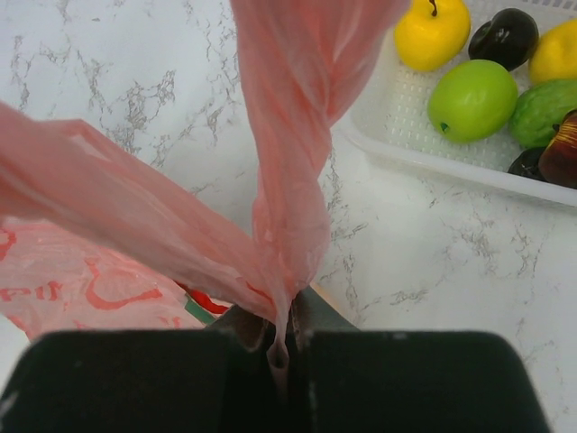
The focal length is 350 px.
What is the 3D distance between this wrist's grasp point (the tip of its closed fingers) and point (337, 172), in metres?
0.272

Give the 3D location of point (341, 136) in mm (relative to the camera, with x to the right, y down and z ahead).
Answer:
(64, -95, 416)

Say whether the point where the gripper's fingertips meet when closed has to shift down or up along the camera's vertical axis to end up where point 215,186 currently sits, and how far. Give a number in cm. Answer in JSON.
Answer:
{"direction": "up", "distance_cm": 5.7}

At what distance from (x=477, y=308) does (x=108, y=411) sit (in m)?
0.393

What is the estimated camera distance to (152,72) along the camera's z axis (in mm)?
461

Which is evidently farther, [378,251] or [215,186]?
[215,186]

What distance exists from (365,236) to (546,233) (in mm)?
191

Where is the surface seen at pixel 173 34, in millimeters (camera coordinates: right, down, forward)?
(-154, -248, 475)

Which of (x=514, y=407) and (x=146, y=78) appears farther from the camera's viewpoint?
(x=146, y=78)

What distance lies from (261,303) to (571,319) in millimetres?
390

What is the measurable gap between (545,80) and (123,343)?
1.480 feet

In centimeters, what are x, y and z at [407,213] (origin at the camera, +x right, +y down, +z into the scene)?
(13.3, -0.4, 38.6)

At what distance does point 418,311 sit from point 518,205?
0.162 metres

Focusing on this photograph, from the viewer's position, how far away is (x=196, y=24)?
477 millimetres

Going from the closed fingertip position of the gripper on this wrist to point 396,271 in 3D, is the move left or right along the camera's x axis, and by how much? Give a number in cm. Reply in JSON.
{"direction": "right", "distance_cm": 11.7}

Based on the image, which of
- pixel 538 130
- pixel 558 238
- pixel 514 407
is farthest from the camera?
pixel 558 238

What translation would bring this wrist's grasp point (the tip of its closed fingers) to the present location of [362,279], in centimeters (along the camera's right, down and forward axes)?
(8.2, 4.4, 22.1)

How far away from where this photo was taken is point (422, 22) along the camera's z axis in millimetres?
369

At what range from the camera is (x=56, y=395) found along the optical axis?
30mm

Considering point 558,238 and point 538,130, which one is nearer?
point 538,130

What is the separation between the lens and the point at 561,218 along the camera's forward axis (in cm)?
37.3

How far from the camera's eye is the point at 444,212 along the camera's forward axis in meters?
0.383

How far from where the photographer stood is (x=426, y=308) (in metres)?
0.358

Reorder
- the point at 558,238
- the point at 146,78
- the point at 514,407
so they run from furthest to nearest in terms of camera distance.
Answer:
the point at 146,78, the point at 558,238, the point at 514,407

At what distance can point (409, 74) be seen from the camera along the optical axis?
16.77 inches

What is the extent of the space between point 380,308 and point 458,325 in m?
0.079

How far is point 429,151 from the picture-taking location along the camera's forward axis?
40.2 centimetres
